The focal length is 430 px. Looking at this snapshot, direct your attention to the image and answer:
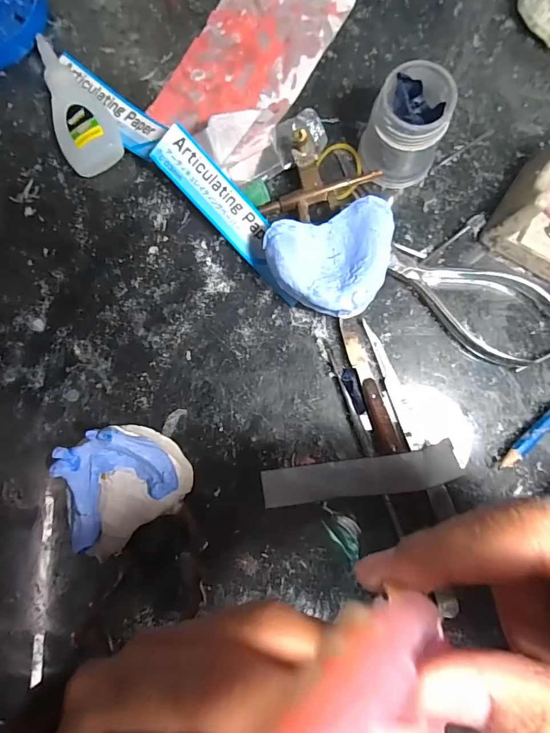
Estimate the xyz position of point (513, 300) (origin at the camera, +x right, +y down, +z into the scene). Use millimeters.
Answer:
(140, -39, 255)

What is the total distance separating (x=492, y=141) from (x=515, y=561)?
261 mm

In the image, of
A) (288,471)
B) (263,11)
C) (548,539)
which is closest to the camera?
(548,539)

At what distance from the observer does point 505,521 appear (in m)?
0.095

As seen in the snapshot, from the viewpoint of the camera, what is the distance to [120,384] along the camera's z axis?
0.256 m

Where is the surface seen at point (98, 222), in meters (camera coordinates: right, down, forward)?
(-0.108, -0.089, 0.266)

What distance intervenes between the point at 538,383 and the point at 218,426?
0.611 ft

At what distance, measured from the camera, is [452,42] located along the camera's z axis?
10.58 inches

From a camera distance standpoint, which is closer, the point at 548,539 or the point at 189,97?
the point at 548,539

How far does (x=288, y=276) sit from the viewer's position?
217 mm

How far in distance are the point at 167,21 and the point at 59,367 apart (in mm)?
231

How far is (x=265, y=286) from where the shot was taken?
0.259 m

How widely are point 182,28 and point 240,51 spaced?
4.2 centimetres

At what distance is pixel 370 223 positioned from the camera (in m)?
0.219

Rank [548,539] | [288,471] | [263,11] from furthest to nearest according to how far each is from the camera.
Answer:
1. [263,11]
2. [288,471]
3. [548,539]

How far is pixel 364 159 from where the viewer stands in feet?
0.846

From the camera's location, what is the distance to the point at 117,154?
0.260m

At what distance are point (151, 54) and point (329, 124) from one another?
0.123m

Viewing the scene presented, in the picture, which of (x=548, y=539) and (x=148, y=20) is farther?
(x=148, y=20)

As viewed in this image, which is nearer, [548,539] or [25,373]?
[548,539]

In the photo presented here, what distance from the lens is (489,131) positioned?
0.867 feet

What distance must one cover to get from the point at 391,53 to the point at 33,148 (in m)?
0.231

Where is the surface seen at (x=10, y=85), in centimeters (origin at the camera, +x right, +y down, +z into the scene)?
(-16.7, -17.8, 27.4)
